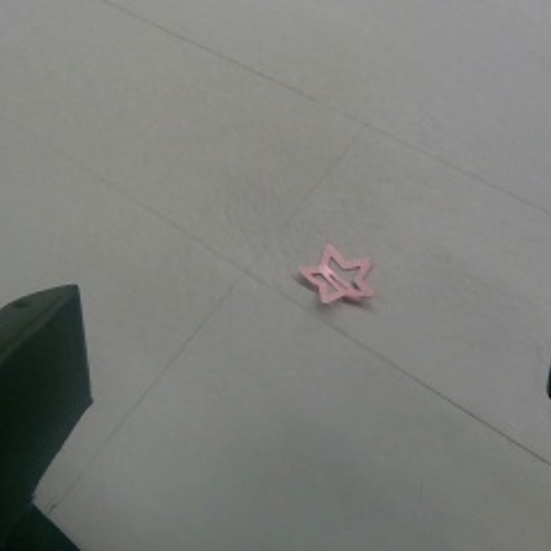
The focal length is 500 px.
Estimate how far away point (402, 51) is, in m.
0.254
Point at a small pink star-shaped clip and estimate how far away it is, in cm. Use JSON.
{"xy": [336, 290], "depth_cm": 19.6}
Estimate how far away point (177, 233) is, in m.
0.210
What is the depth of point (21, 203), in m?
0.221
